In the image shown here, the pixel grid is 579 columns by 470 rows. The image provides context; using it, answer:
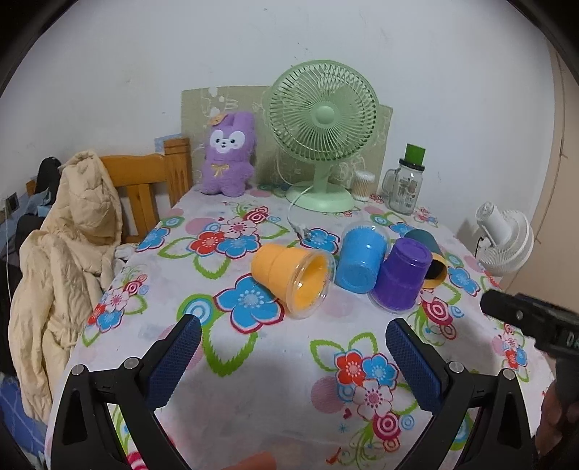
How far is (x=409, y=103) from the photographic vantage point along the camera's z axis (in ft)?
1.58

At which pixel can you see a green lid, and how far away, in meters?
(415, 154), 0.458 meters

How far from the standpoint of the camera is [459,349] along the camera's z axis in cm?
20.5

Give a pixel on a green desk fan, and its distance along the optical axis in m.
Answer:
(324, 129), 0.356 m

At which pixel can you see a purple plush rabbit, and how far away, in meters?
(226, 158), 0.478 meters

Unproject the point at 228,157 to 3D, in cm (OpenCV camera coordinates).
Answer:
(-14.9, -22.4, 47.8)

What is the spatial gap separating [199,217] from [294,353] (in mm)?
336

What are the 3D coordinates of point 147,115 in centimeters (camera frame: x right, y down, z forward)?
(-42.2, -40.3, 45.8)

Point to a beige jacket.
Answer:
[68, 253]

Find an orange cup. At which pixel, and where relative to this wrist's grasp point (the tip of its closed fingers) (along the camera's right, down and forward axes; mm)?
(293, 278), offset (2, -10, 84)

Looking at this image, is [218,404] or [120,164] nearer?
[218,404]

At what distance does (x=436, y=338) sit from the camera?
222mm

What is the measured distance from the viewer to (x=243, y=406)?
6.15 inches

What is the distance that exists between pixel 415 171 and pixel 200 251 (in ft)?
1.71

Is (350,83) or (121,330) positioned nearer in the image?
(121,330)

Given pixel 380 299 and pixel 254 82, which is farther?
pixel 254 82

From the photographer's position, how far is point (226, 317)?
0.24 metres

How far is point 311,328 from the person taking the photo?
236 mm

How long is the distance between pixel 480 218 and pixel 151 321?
93.3cm

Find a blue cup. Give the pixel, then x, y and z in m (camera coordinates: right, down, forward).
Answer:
(359, 258), at (0.084, 0.008, 0.265)

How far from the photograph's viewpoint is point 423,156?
0.46 m

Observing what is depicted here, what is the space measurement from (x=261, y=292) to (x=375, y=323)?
0.15 metres

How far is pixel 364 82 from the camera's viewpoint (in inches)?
12.03
